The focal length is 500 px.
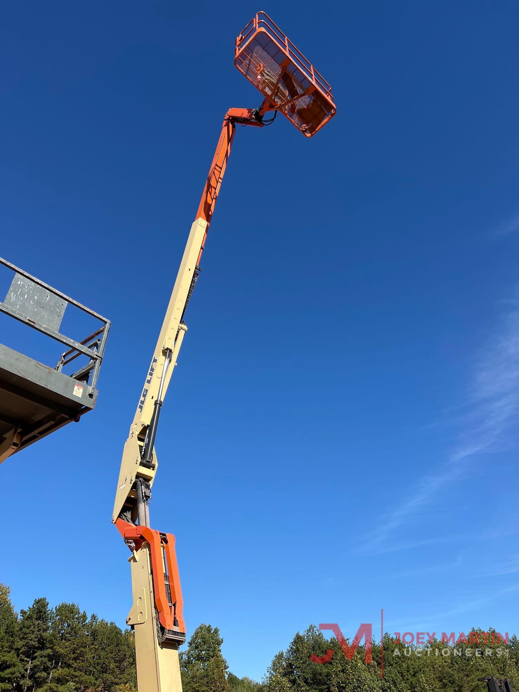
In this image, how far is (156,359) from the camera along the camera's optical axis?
10.9 m

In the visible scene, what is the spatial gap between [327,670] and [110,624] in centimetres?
3162

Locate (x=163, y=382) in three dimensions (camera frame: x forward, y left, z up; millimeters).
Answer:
(10547, 2039, -768)

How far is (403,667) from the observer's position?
5288cm

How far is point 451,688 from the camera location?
49.2 m

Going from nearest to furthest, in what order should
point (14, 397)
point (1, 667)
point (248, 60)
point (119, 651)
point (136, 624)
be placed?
point (14, 397) → point (136, 624) → point (248, 60) → point (1, 667) → point (119, 651)

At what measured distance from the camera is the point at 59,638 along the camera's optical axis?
5297cm

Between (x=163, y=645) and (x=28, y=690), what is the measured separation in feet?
176

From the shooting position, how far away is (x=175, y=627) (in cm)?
769

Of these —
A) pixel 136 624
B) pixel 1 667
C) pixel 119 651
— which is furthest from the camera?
pixel 119 651

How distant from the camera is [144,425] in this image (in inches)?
393

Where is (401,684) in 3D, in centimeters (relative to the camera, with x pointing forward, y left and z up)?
(4538, -1301, -3092)

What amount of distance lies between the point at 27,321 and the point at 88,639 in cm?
6179

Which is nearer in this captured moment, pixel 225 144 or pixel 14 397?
pixel 14 397

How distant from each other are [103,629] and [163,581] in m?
68.3

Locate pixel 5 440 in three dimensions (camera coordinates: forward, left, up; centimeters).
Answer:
(712, 365, -136)

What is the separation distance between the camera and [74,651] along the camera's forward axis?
173ft

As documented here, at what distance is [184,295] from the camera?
11.7m

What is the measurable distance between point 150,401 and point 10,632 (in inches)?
1889

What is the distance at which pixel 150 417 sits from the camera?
398 inches

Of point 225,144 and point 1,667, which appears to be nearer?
point 225,144

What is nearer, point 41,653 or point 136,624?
point 136,624

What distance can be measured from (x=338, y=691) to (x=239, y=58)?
54.2 m
